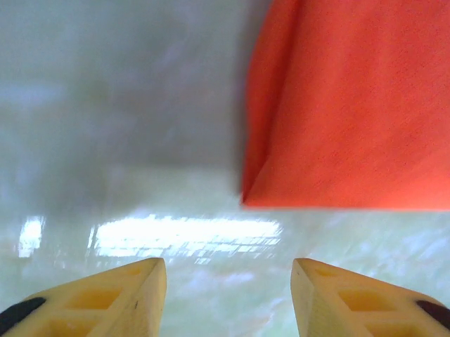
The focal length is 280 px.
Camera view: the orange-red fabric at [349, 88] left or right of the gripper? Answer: For the orange-red fabric at [349, 88], it's right.
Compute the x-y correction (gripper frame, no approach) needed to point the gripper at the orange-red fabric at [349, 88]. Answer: Go 51 mm right and 45 mm up.
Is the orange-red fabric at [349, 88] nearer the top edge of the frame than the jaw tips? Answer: Yes.
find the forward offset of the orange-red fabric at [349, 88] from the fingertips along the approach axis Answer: 51 mm forward.
